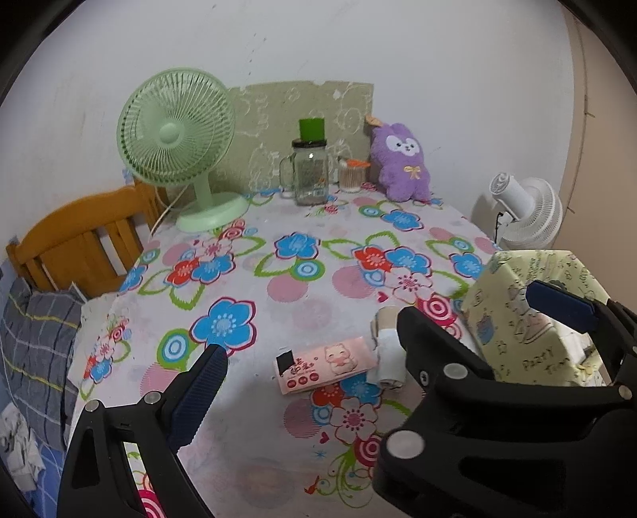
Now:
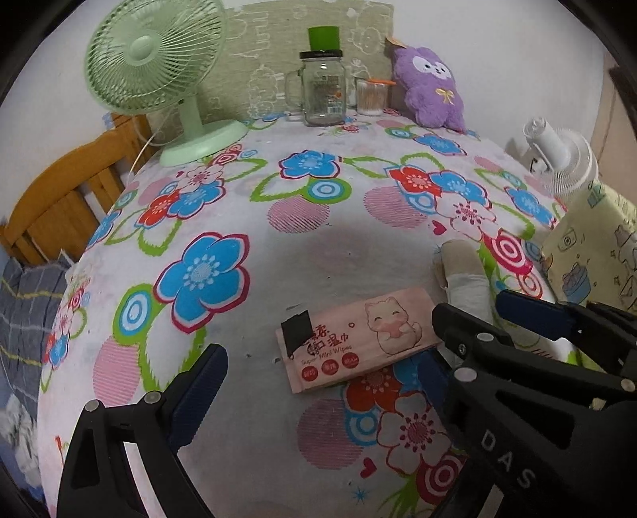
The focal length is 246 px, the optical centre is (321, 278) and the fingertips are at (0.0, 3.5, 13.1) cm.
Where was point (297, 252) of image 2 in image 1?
[286, 315]
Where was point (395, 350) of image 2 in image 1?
[340, 372]
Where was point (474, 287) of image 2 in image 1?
[393, 337]
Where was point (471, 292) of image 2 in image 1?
[392, 340]
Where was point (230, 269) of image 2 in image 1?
[243, 324]
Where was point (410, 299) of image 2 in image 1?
[352, 344]
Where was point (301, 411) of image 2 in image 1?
[286, 405]
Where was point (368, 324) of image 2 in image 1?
[325, 358]
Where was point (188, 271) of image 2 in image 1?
[213, 323]
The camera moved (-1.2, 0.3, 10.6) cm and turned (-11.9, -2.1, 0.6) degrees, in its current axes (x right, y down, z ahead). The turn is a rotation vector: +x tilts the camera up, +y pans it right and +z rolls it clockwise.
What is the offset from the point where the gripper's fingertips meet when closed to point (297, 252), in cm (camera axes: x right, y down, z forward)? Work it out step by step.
Match in image 1: (286, 315)
Lens distortion: small
Corrected for the turn = (286, 315) rotated by (11.9, 2.1, -0.6) degrees = (296, 264)
Shift in y = 264 - 252 = 12 px
Pixels from centre = 264 - 278 = -14 px
Depth = (focal length * move down - pixels from centre * move ahead) / shift = (246 * 0.3 - (-14) * 10.6) / 12 = (73.8 - (-148.4)) / 12 = 222.2 / 12 = 18.5 cm
Right of the camera = (x - centre x) * depth / focal length = (297 - 321) * 18.5 / 246 = -1.8 cm
Down from the camera = (y - centre y) * depth / focal length = (252 - 278) * 18.5 / 246 = -2.0 cm
From the fingertips = (right, down, depth) - fingertips = (-1.8, -2.0, 18.5) - (0.0, 3.5, 13.1) = (-1.8, -5.5, 5.4) cm
Between the fingers? no
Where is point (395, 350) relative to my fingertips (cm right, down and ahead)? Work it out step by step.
Match in image 1: (340, 372)
Lens distortion: too large to triangulate
Estimated depth ~ 11.8 cm
Right of the camera ~ 3.8 cm
Down from the camera ~ 3.7 cm
From the fingertips = (right, down, depth) - fingertips = (3.8, 3.7, 11.8) - (0.0, 3.5, 13.1) = (3.8, 0.2, -1.3) cm
Between the fingers? maybe
